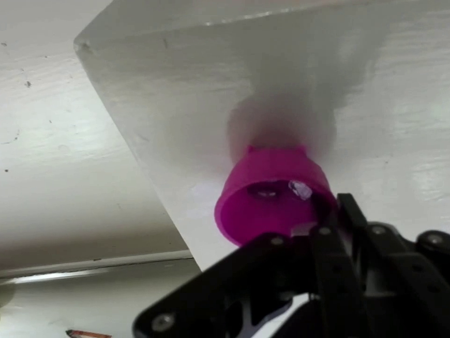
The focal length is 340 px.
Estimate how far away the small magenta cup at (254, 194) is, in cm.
15.8
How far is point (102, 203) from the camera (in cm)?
51.7
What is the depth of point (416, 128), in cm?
17.2
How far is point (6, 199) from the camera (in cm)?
51.2
